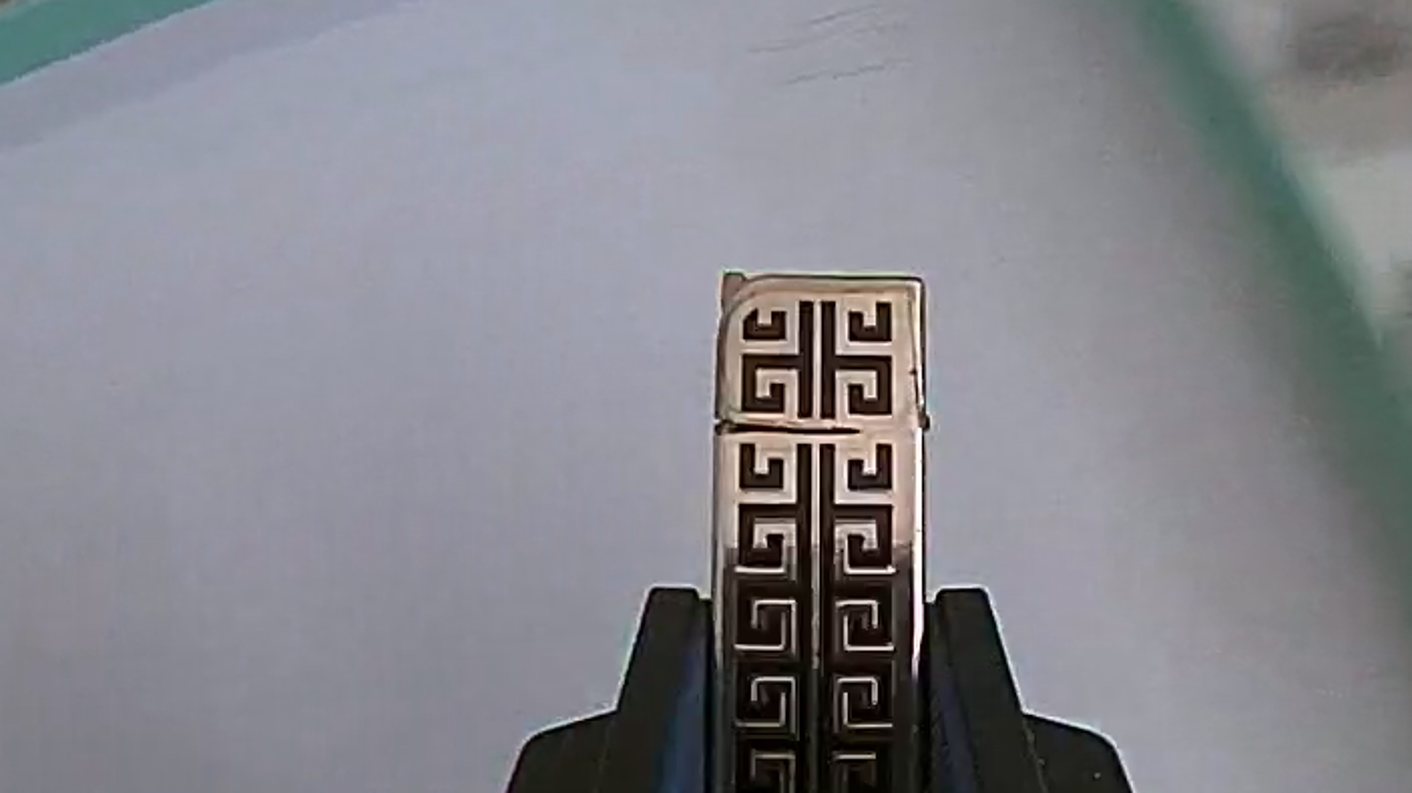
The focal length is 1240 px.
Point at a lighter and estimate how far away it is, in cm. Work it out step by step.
Position in the image: (822, 695)
Edges: (716, 677), (919, 679)
Apparent size = sqrt((919 - 716)^2 + (679 - 677)^2) = 203 px
Actual size: about 1.9 cm
Depth = focal length * actual size / apparent size = 1240 * 1.9 / 203 = 11.6 cm
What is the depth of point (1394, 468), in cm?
15.7
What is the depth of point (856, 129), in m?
0.20
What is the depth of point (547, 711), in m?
0.16
